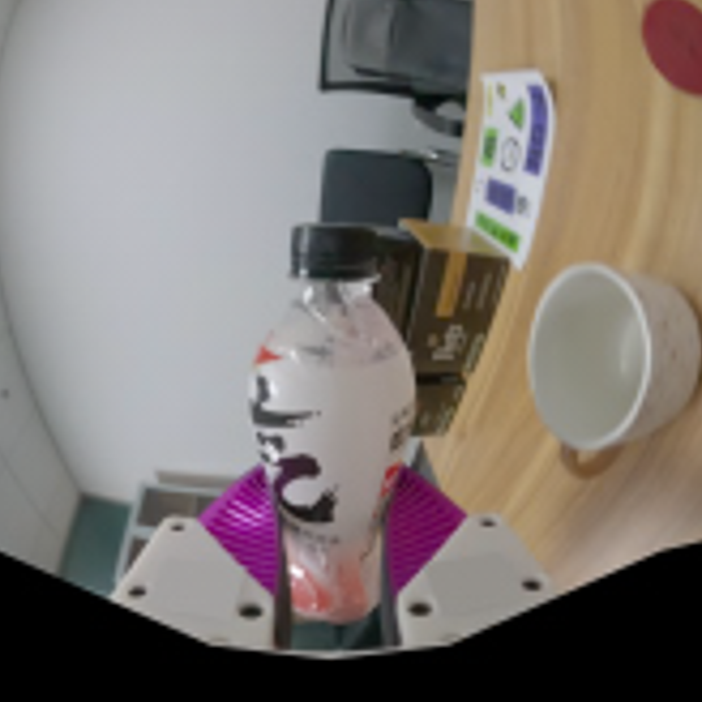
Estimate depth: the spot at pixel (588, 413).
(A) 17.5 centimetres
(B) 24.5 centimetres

A

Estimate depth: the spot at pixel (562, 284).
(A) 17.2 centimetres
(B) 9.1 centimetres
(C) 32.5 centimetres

A

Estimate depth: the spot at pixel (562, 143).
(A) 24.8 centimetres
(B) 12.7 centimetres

A

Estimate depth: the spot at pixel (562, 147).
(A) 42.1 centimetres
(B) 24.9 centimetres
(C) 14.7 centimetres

B

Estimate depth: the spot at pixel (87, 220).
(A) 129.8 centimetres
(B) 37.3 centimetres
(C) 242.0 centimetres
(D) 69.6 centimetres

A

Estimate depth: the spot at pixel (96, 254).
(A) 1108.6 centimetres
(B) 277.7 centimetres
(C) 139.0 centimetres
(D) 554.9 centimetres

C

